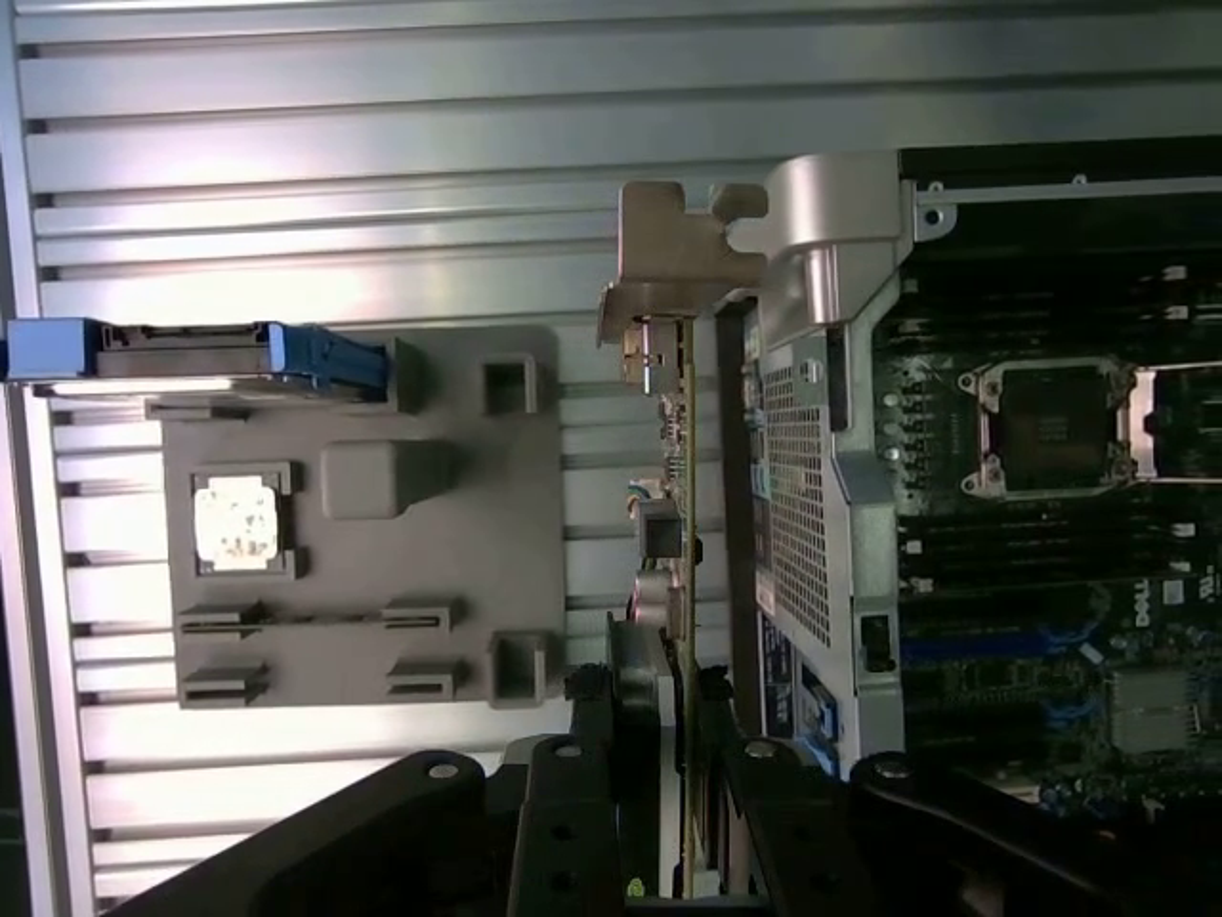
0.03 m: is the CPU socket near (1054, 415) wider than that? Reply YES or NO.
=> YES
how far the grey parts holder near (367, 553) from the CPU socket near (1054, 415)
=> I get 0.383 m.
